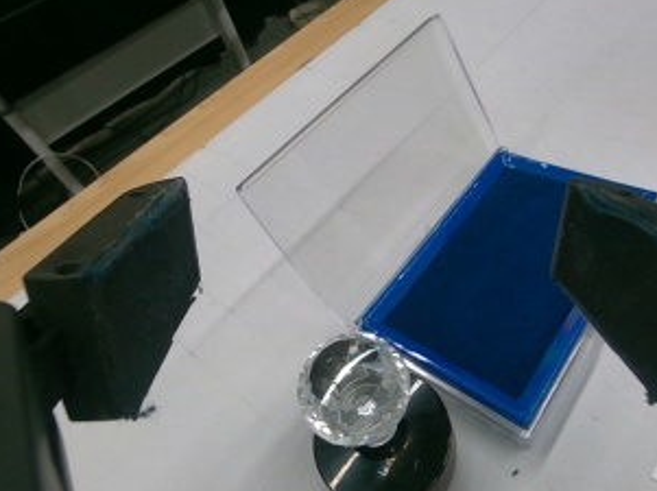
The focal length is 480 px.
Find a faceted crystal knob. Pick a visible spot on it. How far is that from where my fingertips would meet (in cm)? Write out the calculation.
Where the fingertips would meet: pixel (372, 215), depth ≈ 10.8 cm
Faceted crystal knob: pixel (352, 389), depth ≈ 13.8 cm
Forward = object depth - fingertip depth = 13.8 - 10.8 = 3.0 cm
Right of the fingertips ≈ -0.5 cm
Down from the fingertips ≈ 4.9 cm
Total distance = √(forward² + right² + down²) = √(3.0² + (-0.5)² + 4.9²) = 5.8 cm
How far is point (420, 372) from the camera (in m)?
0.198
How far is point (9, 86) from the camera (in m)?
1.305
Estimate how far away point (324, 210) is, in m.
0.212
